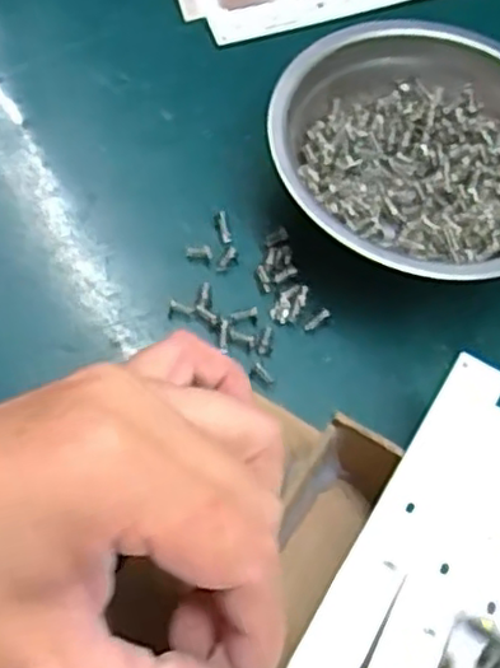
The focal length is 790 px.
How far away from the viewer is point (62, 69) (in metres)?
0.363

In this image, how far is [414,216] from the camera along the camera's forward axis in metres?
0.340

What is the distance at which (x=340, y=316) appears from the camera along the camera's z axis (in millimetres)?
320

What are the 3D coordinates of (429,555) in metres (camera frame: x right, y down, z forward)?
(0.055, 0.068, 0.244)

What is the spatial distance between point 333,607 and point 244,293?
13.4 cm

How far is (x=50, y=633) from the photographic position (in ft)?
0.566

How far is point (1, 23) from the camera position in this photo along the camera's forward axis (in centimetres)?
36.9

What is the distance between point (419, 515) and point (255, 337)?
0.098 m

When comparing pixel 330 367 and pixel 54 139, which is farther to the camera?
pixel 54 139

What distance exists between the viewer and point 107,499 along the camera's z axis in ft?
0.544

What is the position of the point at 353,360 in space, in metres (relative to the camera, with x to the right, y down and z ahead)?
(0.041, 0.011, 0.315)

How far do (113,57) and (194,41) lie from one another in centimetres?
4.2

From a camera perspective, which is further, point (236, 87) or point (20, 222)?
point (236, 87)

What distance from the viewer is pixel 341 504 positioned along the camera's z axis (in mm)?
286

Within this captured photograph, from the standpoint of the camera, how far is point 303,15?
39.6 centimetres

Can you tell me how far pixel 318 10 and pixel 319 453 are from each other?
0.802ft

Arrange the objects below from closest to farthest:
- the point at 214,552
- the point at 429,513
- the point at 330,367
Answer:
1. the point at 214,552
2. the point at 429,513
3. the point at 330,367

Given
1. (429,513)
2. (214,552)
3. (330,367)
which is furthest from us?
(330,367)

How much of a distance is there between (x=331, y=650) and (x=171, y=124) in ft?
0.774

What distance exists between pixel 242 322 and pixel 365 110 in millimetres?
116

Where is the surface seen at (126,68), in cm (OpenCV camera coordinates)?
(-5.8, -12.5, 37.2)

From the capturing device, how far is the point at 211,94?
372 mm

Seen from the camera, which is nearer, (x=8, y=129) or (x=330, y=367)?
(x=330, y=367)
